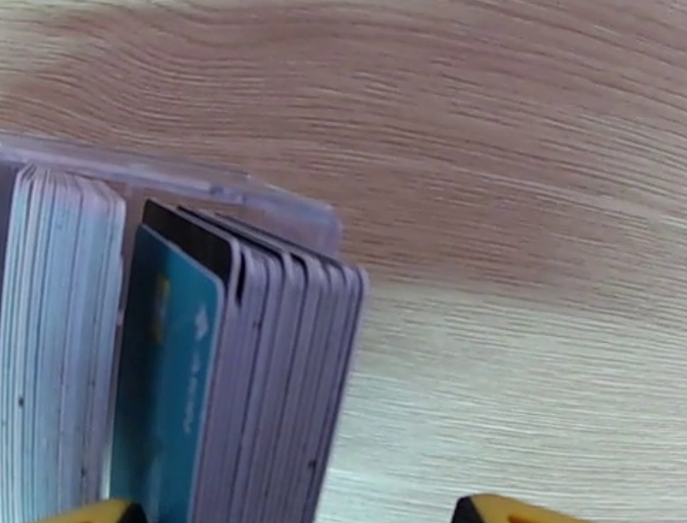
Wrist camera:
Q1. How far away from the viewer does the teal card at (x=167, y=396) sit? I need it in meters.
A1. 0.085

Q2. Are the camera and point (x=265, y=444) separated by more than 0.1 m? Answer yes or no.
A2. No.

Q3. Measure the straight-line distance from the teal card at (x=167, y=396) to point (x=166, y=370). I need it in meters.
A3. 0.004

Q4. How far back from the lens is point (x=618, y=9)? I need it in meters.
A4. 0.140

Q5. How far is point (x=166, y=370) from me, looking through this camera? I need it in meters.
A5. 0.086

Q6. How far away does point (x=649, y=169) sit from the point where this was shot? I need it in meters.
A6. 0.146

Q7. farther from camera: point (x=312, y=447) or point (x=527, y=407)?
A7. point (x=527, y=407)

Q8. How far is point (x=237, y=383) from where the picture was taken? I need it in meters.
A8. 0.073

